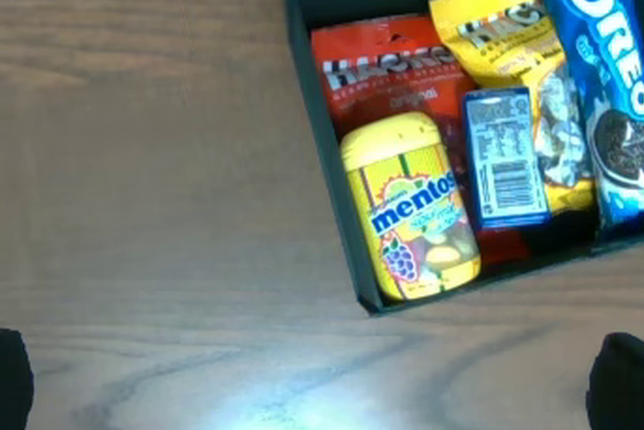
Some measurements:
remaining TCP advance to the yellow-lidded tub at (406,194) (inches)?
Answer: Roughly 7.7 inches.
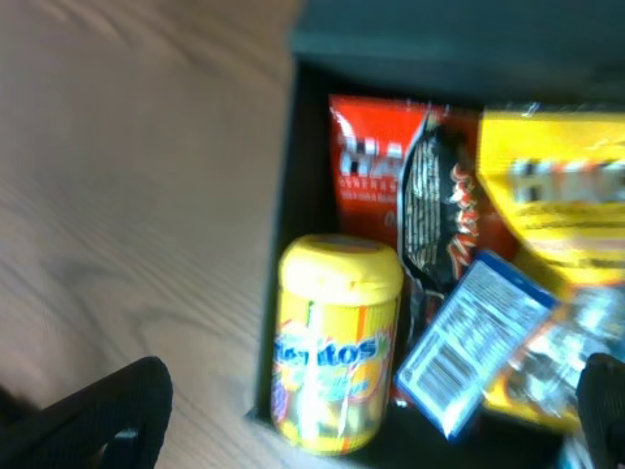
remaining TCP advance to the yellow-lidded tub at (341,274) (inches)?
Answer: Roughly 3.2 inches.
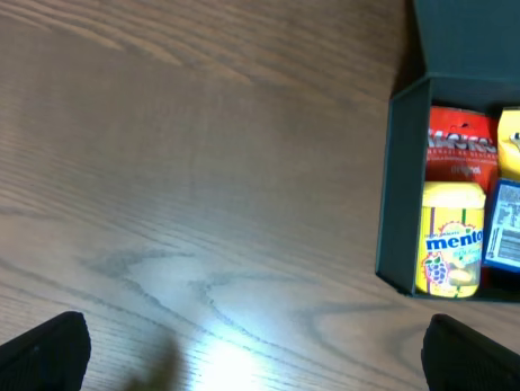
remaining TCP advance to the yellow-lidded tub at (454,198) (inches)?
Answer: Roughly 7.5 inches.
